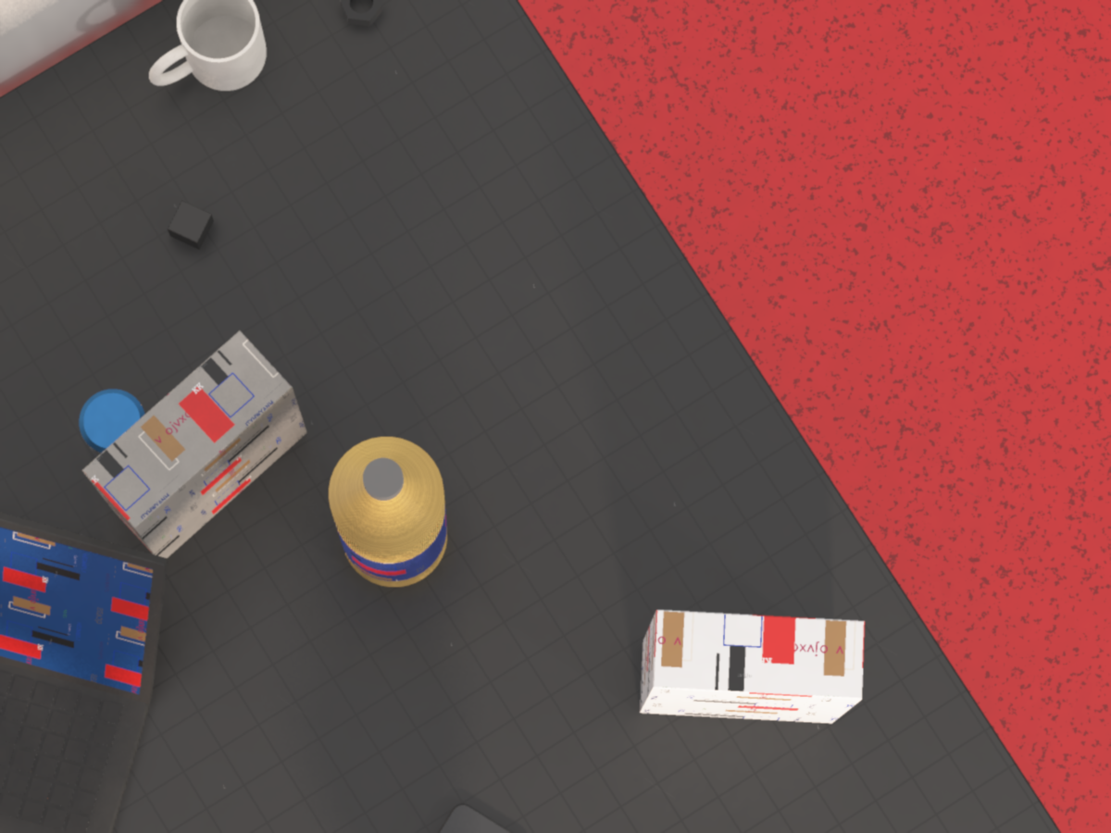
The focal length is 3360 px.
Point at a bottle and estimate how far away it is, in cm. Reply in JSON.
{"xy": [389, 511], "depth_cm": 252.0}
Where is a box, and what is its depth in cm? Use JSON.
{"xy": [198, 446], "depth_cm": 259.0}
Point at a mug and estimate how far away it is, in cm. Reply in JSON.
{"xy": [216, 44], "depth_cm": 286.1}
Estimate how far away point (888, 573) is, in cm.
279.8
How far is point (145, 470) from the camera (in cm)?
258.6
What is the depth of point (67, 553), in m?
2.634
